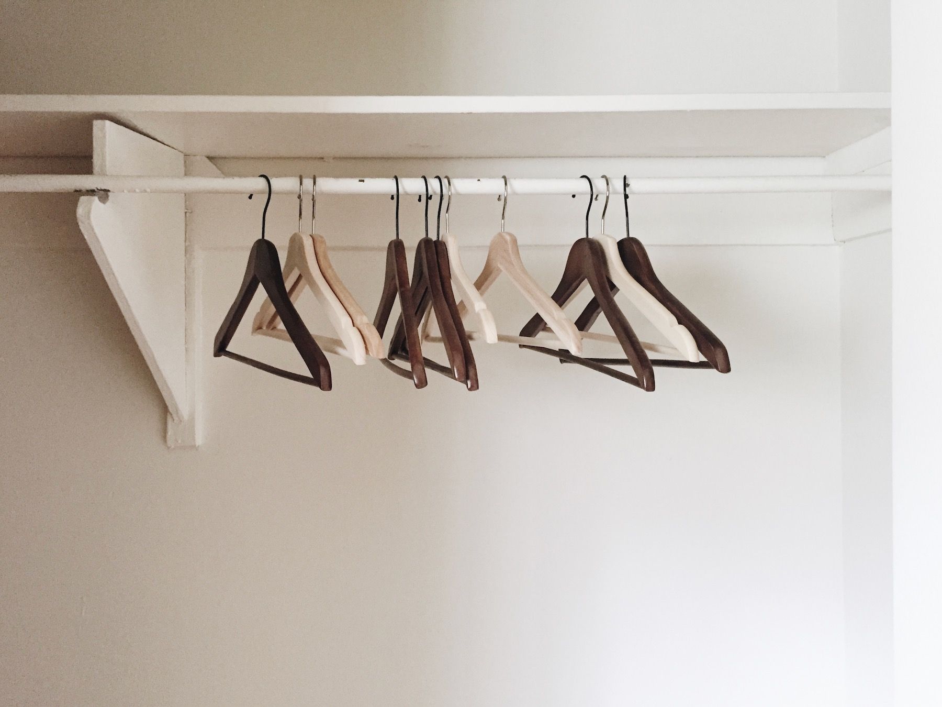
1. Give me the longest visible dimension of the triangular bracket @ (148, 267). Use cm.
41.9
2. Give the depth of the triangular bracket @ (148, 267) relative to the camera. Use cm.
126.2
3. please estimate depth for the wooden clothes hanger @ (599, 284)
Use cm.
112.6
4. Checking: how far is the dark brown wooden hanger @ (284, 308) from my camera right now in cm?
110.6
